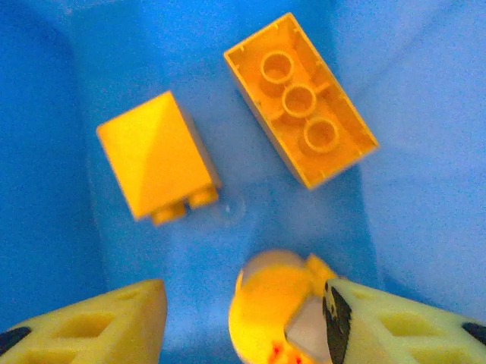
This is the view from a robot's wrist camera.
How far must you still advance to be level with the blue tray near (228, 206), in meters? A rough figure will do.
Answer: 0.05m
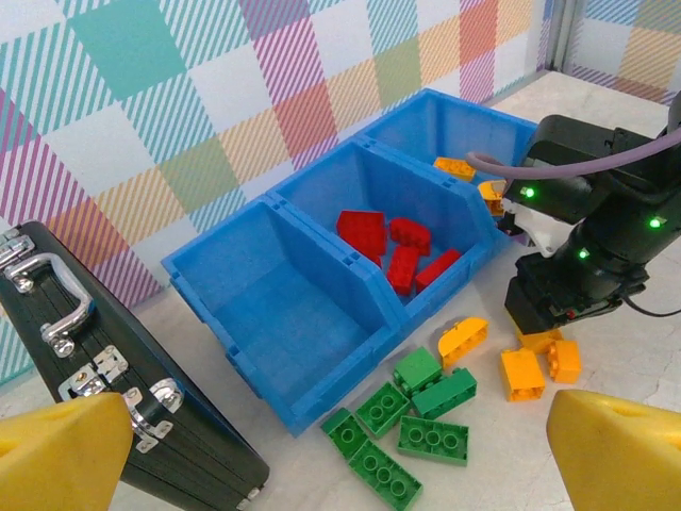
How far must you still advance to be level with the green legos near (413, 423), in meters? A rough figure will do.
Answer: 0.23m
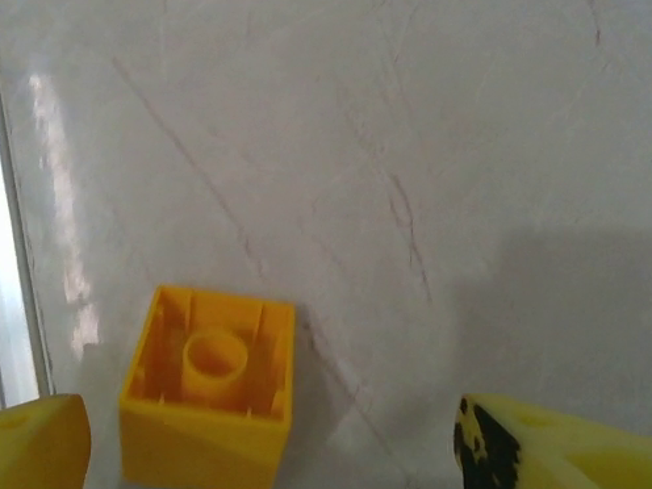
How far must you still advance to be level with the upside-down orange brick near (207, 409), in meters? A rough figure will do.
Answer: 0.01m
